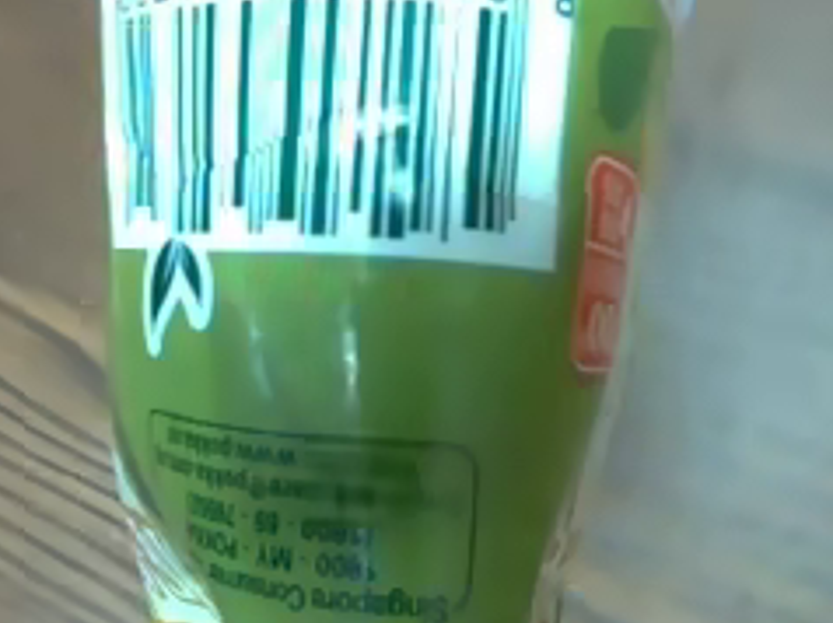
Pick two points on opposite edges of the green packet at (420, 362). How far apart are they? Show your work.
True size ~ 3.6 cm
Edges: (110, 362), (614, 362)
Size in the image = 614 - 110 = 504 px
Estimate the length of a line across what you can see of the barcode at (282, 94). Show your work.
True size ~ 3.2 cm
Edges: (108, 85), (562, 109)
Size in the image = sqrt((562 - 108)**2 + (109 - 85)**2) = 455 px
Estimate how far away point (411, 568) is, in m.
0.074
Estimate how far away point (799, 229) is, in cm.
22.5
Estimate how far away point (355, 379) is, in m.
0.073
